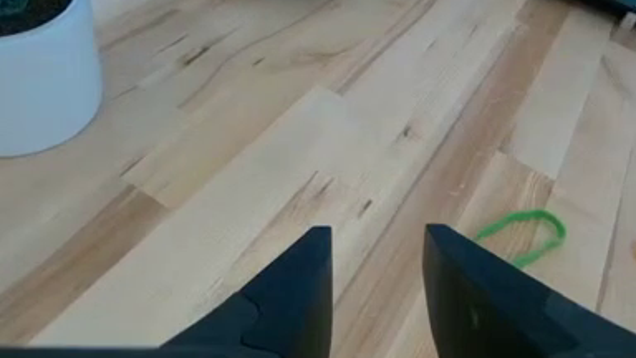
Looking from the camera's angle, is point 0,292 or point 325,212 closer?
point 0,292

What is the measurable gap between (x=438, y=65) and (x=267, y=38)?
13.8 cm

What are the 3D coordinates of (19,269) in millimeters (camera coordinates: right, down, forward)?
(-140, 42, 257)

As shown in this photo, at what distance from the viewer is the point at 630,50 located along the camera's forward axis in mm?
504

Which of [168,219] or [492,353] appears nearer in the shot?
[492,353]

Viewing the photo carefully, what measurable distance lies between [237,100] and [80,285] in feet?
0.515

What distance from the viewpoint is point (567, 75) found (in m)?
0.454

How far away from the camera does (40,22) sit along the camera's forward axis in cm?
27.3

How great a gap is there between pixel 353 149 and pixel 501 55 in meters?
0.194

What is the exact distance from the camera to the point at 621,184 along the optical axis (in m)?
0.371

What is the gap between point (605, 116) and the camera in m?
0.422

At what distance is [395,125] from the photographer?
1.218 ft

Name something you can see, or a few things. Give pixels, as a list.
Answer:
- green band (522, 231)

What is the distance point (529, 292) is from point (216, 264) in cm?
21.9

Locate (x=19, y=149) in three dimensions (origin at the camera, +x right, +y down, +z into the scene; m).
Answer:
(-0.162, -0.016, 0.294)

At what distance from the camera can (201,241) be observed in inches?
11.18

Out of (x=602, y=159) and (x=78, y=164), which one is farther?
(x=602, y=159)

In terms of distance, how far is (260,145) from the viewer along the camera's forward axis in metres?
0.337
